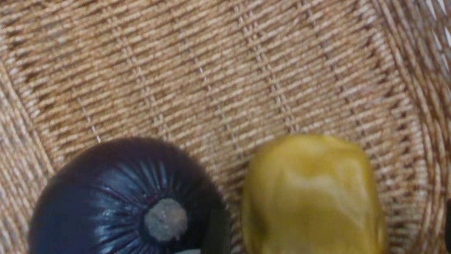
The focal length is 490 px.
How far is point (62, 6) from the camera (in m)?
0.24
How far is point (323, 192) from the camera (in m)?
0.20
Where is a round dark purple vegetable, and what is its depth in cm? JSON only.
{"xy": [105, 227], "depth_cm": 16.9}
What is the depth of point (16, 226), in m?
0.24
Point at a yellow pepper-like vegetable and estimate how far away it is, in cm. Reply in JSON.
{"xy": [318, 212], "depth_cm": 19.7}
